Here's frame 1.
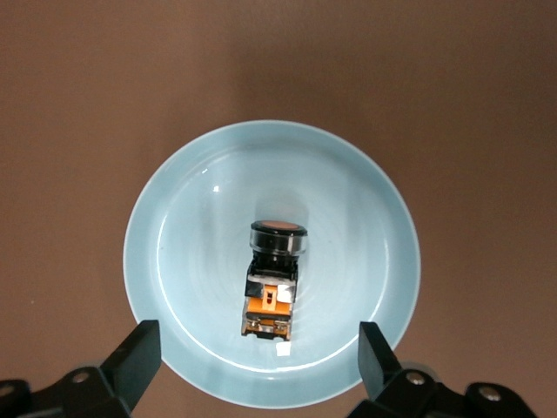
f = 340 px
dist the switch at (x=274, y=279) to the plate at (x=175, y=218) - 7.9 cm.
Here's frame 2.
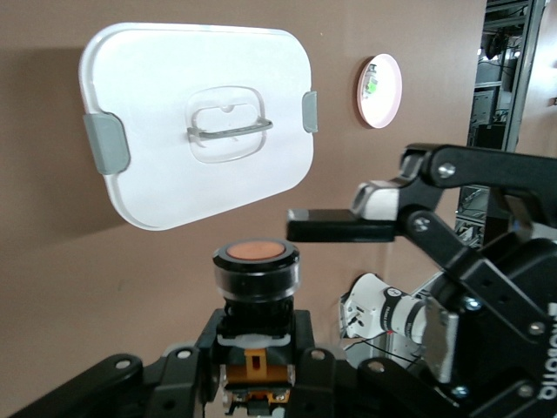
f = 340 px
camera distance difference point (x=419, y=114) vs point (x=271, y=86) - 57.5 cm.
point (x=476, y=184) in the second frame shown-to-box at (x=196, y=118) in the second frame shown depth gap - 28.0 cm.
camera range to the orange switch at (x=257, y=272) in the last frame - 11.9 cm.
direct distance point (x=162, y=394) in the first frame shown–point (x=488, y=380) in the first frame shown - 23.3 cm.
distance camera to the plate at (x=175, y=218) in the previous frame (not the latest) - 22.2 cm.
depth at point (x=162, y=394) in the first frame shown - 24.7 cm.
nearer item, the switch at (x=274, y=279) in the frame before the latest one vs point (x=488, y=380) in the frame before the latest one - The switch at (x=274, y=279) in the frame before the latest one.
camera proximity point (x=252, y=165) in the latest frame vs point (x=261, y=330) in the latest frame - Point (x=261, y=330) in the latest frame.
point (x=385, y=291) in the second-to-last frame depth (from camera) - 22.0 cm.
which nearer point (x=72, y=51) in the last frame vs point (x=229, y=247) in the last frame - Point (x=229, y=247) in the last frame.
